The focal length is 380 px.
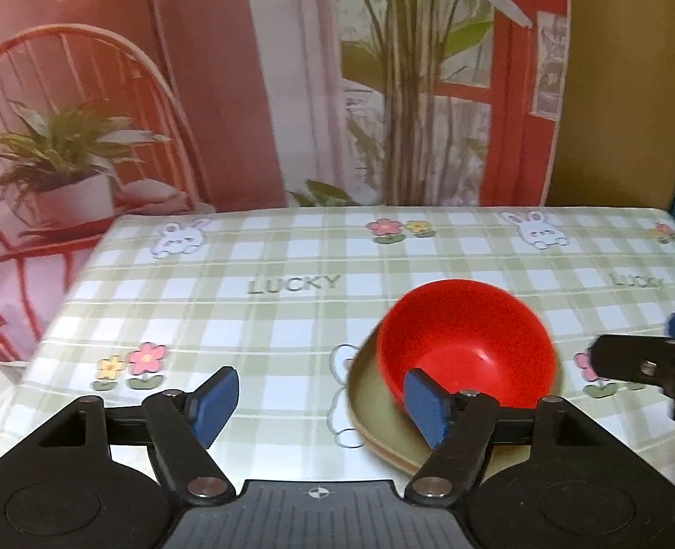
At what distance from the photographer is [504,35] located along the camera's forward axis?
35.8 centimetres

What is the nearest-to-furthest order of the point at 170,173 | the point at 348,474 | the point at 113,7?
the point at 348,474, the point at 113,7, the point at 170,173

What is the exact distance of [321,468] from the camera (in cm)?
23.4

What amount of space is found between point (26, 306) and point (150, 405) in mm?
719

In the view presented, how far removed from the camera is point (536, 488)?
5.3cm

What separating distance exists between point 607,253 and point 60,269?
0.84 meters

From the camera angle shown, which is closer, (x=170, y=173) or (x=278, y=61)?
(x=278, y=61)

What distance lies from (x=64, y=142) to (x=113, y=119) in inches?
3.50

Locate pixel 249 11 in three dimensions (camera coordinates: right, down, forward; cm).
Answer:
(-9.3, -29.0, 34.1)

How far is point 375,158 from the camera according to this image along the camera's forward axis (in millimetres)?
480

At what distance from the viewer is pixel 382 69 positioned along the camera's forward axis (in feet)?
1.31

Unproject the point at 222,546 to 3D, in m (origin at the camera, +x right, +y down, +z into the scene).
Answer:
(-0.016, 0.040, 0.043)

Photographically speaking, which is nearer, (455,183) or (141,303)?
(141,303)

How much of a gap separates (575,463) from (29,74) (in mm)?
594

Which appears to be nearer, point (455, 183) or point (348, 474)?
point (348, 474)

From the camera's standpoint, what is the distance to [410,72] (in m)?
0.40

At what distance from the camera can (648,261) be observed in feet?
1.22

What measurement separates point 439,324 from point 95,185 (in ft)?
1.63

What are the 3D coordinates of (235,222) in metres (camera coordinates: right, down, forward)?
(-0.130, -0.067, 0.480)

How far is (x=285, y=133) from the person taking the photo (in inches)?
17.92

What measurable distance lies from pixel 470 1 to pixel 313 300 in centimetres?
38.0

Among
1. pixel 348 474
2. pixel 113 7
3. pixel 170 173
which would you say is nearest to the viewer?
pixel 348 474

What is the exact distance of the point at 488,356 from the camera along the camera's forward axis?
0.27m
